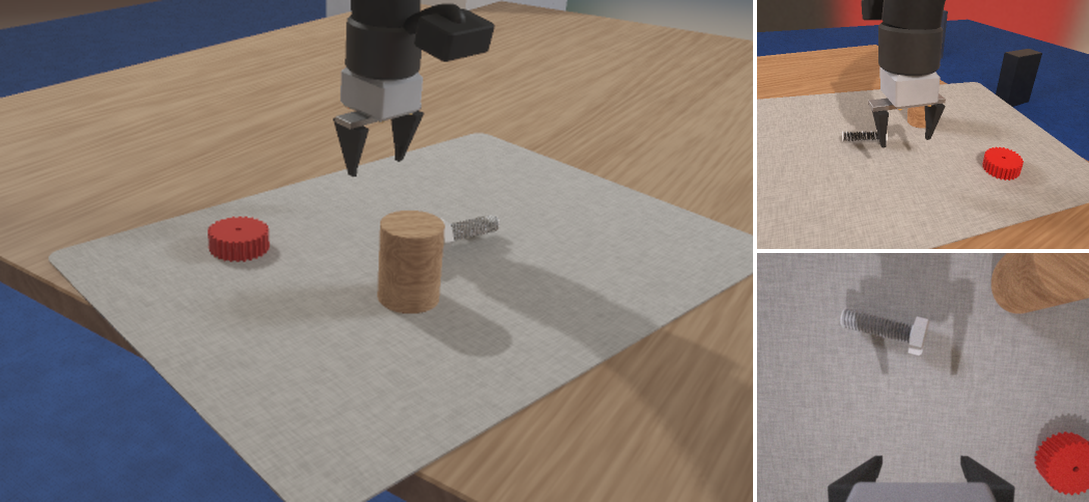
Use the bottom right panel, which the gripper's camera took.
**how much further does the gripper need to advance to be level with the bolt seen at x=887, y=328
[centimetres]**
2.8 cm

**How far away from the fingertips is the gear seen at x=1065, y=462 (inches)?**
5.1 in

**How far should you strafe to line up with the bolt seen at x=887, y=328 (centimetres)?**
2.5 cm left

